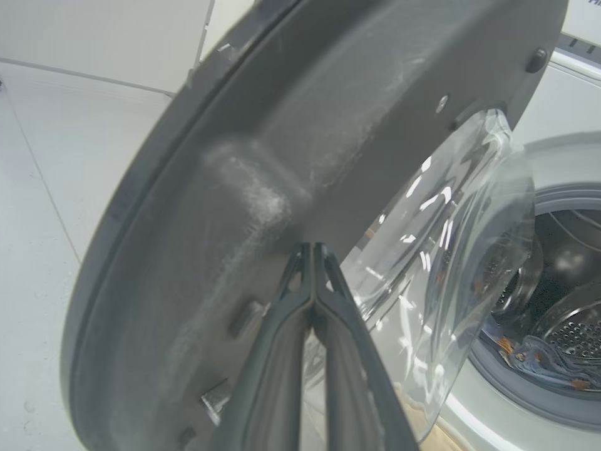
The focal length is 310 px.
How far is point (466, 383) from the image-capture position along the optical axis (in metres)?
0.493

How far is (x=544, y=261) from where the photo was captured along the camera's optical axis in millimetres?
474

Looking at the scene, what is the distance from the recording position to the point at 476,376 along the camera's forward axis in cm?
48.4

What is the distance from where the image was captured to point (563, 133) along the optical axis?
0.341 meters

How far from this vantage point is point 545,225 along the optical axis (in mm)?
460

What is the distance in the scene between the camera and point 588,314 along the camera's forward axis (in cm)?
44.1

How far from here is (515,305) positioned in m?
0.506

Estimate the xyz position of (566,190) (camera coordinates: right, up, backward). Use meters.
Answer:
(0.338, 0.045, -0.360)

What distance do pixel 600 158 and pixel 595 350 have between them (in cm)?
31.5

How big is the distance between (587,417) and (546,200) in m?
0.305

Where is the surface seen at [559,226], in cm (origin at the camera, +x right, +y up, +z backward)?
(40.9, -0.2, -44.9)

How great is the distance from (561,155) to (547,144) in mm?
21

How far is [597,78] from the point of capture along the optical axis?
12.31 inches

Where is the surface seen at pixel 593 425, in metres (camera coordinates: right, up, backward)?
(0.390, -0.268, -0.370)

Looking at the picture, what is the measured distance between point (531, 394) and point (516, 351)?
0.065m

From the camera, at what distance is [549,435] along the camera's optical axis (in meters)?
0.410
